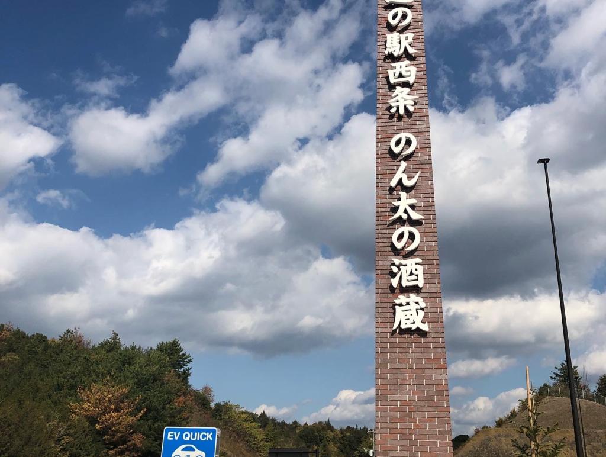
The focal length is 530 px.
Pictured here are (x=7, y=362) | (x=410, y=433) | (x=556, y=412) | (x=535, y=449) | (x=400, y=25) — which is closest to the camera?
(x=410, y=433)

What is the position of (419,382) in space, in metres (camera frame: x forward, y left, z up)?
(13.96, -3.05, -4.05)

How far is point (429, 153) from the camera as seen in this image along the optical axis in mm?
16266

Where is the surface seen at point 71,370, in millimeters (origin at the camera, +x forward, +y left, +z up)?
(52906, 23039, -14094)

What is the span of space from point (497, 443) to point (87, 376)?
134 feet

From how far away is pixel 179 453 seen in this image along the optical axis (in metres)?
9.02

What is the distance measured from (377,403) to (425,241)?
469 cm

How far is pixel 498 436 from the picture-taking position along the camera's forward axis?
2013 inches

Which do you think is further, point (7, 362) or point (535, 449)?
point (7, 362)

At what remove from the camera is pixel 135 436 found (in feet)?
157

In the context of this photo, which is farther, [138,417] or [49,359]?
[49,359]

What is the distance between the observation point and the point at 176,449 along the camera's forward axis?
9.03 metres

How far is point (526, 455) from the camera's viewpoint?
87.6ft

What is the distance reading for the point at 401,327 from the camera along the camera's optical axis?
14.5m

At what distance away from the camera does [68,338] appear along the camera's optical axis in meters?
79.6

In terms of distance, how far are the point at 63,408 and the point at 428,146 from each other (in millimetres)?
43530

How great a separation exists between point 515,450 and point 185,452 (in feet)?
149

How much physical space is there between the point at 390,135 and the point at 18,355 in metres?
68.8

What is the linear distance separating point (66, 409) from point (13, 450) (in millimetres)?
16827

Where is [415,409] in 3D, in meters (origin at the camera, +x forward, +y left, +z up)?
(13.73, -2.90, -4.67)

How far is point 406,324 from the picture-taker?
1447 cm

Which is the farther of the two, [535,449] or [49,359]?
[49,359]

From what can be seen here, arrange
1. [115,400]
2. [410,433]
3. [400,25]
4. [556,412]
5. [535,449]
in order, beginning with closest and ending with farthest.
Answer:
1. [410,433]
2. [400,25]
3. [535,449]
4. [115,400]
5. [556,412]
